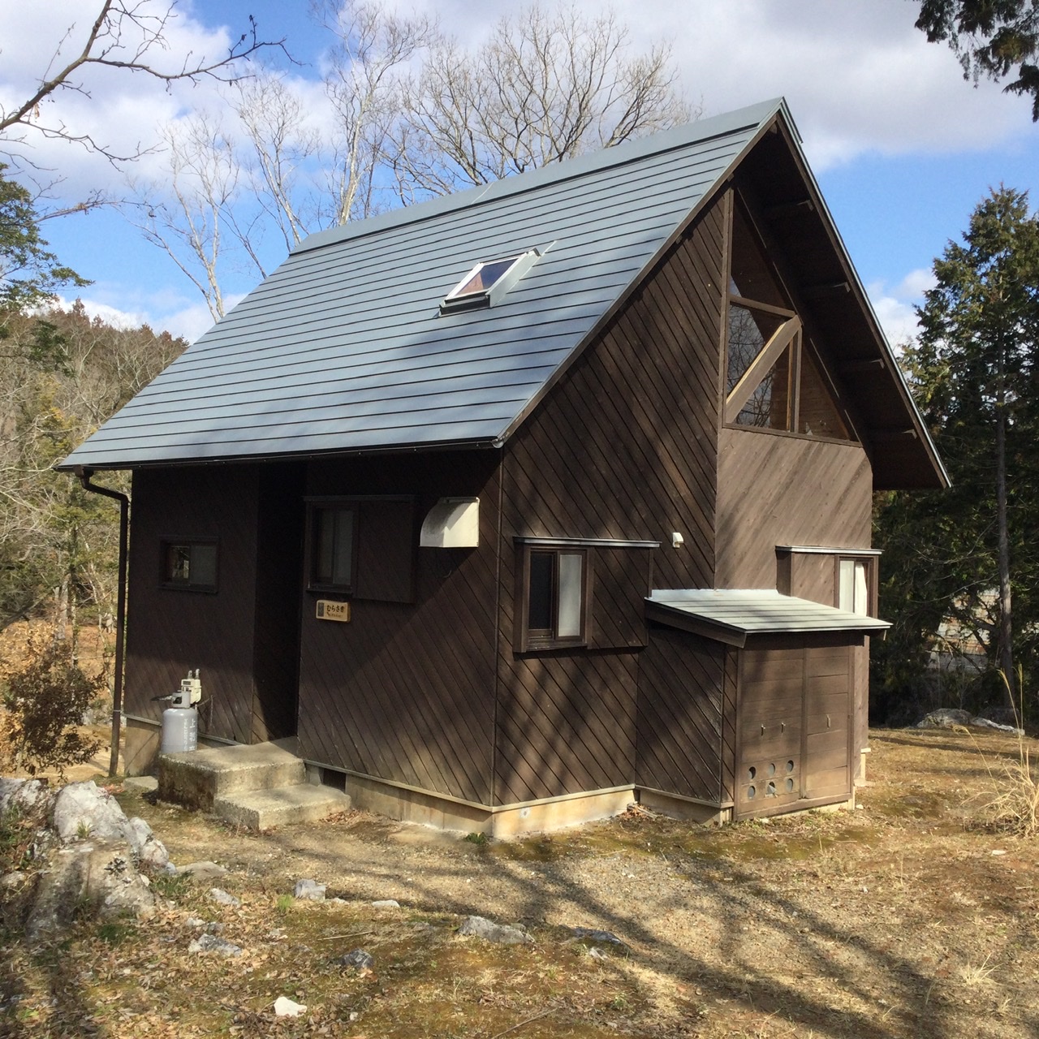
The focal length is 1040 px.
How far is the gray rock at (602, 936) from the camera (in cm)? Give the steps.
Endpoints: (572, 932), (624, 942)
Real size ~ 30.8 cm
Size in the image = sqrt((624 - 572)**2 + (942 - 932)**2) = 53 px
Distance = focal length * real size / size in the image = 1040 * 30.8 / 53 = 604.4 cm
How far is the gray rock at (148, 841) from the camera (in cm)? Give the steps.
Endpoints: (128, 820), (165, 868)
Real size ~ 37.9 cm
Size in the image = sqrt((165 - 128)**2 + (868 - 820)**2) = 61 px
Distance = focal length * real size / size in the image = 1040 * 37.9 / 61 = 646.2 cm
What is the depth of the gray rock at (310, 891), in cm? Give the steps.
Endpoints: (294, 890), (326, 890)
Real size ~ 20.5 cm
Size in the image = 326 - 294 = 32 px
Distance = focal length * real size / size in the image = 1040 * 20.5 / 32 = 666.2 cm
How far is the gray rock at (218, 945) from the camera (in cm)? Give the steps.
Endpoints: (188, 946), (242, 951)
Real size ~ 27.9 cm
Size in the image = sqrt((242 - 188)**2 + (951 - 946)**2) = 54 px
Distance = focal length * real size / size in the image = 1040 * 27.9 / 54 = 537.3 cm
